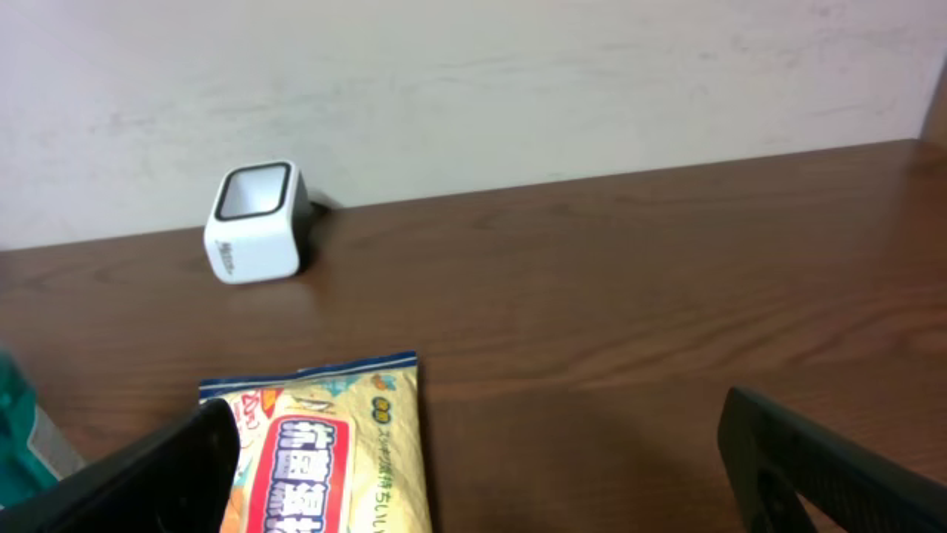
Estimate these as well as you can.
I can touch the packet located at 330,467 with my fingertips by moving 0.07m to the left, 0.12m down and 0.10m forward.
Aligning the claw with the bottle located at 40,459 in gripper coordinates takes 0.19m to the left and 0.10m down.
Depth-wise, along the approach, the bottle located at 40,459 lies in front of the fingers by 0.08m.
